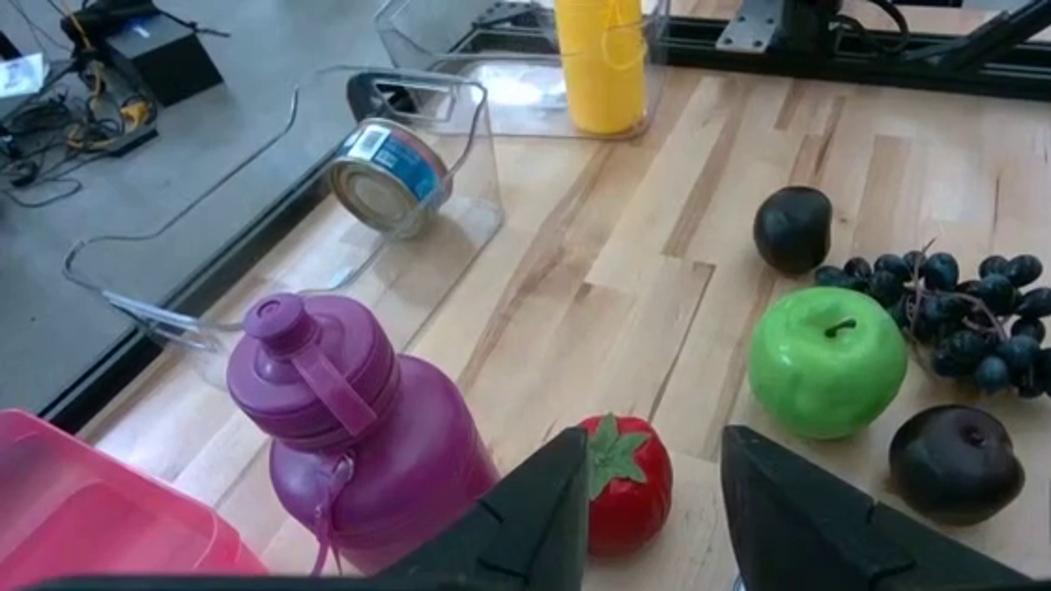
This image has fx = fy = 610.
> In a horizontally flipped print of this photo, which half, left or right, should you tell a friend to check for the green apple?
left
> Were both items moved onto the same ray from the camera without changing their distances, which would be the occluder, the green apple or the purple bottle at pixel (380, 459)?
the purple bottle
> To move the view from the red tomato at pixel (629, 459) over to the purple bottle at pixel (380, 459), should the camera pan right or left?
left
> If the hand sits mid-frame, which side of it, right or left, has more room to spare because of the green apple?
left
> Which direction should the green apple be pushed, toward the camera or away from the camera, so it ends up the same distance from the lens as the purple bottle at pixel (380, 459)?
toward the camera
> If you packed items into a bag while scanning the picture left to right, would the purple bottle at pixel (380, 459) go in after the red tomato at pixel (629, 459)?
no
